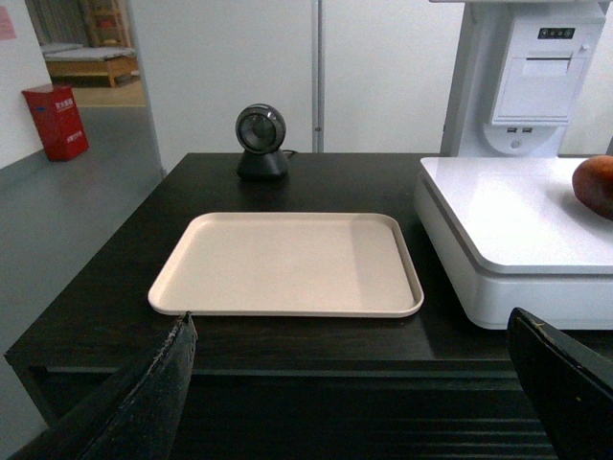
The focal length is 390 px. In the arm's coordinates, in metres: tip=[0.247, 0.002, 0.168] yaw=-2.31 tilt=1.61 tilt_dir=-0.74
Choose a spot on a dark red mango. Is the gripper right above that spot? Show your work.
Dark red mango: pixel (596, 187)
Spot straight below the gripper: below the picture
Error right in the picture ≈ 0.286 m
Error up in the picture ≈ 0.302 m
Picture right, in the arm's axes = (cos(yaw), sin(yaw)) = (cos(-2.31), sin(-2.31)) = (-0.674, -0.739)
Picture up, in the arm's axes = (-sin(yaw), cos(yaw)) = (0.739, -0.674)
Move = error right × picture right + error up × picture up = 0.286 × (-0.674, -0.739) + 0.302 × (0.739, -0.674) = (0.030, -0.415) m
New position = tip + move = (0.247, 0.002) + (0.030, -0.415) = (0.277, -0.413) m
Distance to move = √(0.030² + (-0.415)²) = 0.416 m
Lined up (within 0.02 m)? 0.416 ≥ 0.02, so no
